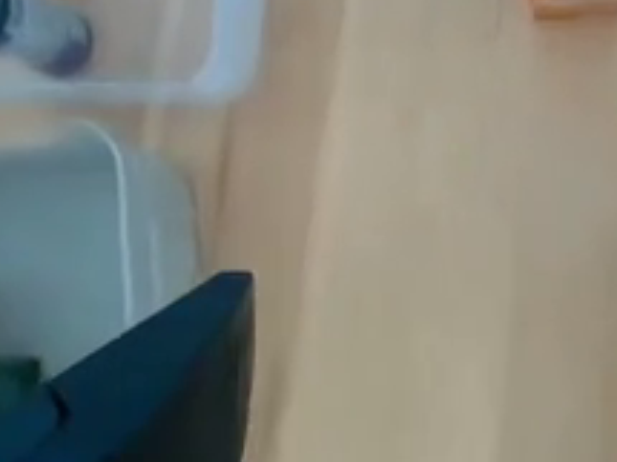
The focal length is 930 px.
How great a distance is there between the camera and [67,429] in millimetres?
70

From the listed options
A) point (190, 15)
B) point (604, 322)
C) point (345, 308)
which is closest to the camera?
point (604, 322)

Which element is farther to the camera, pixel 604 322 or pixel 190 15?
pixel 190 15

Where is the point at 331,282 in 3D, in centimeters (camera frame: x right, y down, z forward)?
(1.1, 2.3, 43.2)

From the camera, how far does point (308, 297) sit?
0.43 meters

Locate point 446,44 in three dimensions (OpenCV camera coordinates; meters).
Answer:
(0.064, -0.086, 0.420)

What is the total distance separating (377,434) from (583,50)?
194 millimetres

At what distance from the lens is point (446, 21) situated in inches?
16.54

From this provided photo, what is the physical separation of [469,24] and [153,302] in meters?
0.19

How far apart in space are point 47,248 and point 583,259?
0.26m

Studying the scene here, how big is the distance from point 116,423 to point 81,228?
41.1cm

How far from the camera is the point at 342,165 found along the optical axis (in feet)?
1.42

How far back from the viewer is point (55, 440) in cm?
6.8

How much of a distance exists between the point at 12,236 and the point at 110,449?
43.5 cm

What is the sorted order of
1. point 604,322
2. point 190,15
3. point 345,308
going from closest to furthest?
point 604,322, point 345,308, point 190,15

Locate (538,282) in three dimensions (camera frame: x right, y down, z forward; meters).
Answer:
(0.100, 0.022, 0.403)

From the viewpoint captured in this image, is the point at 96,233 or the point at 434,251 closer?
the point at 434,251

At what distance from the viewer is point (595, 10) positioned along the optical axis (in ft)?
1.28

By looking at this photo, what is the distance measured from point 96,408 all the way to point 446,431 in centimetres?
35.6

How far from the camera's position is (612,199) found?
1.294 feet

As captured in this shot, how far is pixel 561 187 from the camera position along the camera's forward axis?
15.81 inches

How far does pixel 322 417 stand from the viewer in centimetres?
43.0

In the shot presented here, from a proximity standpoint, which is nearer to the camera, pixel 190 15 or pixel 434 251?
pixel 434 251
